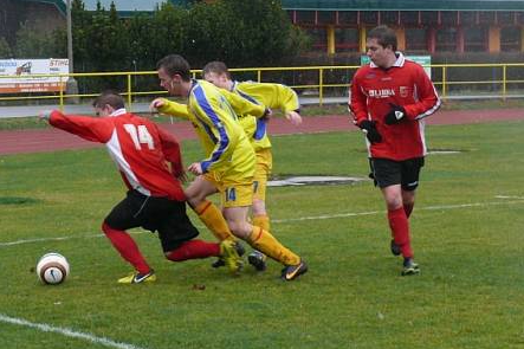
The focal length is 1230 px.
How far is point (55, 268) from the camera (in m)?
9.734
